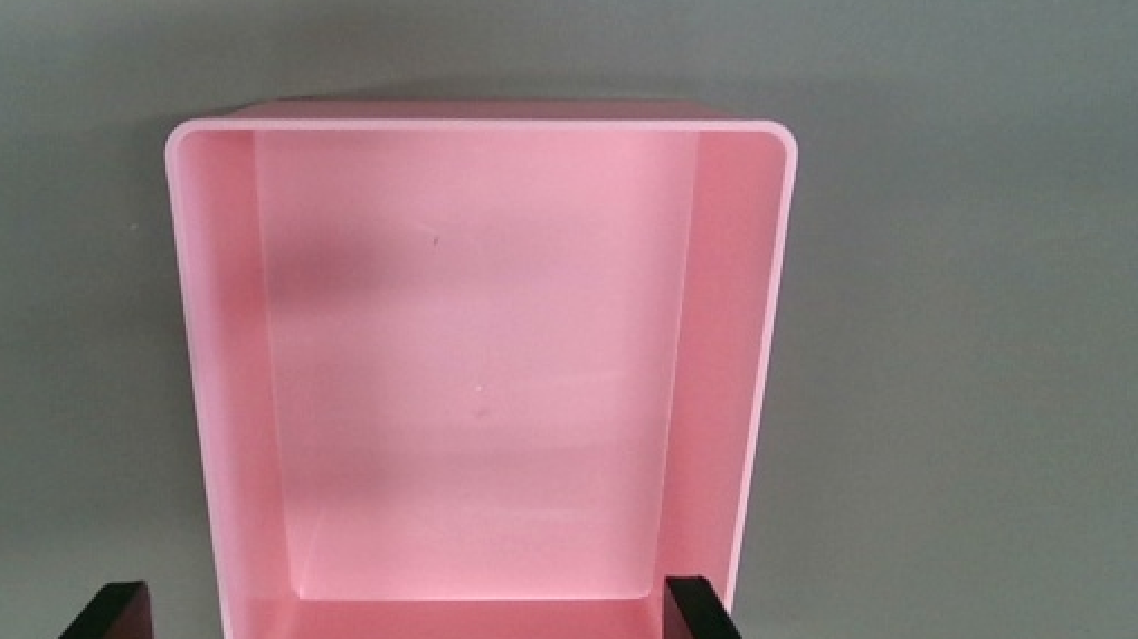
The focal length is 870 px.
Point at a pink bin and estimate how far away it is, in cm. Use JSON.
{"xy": [484, 318], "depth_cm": 45.5}
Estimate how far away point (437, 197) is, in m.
0.43
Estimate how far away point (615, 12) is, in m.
0.40
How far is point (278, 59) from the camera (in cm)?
40.6
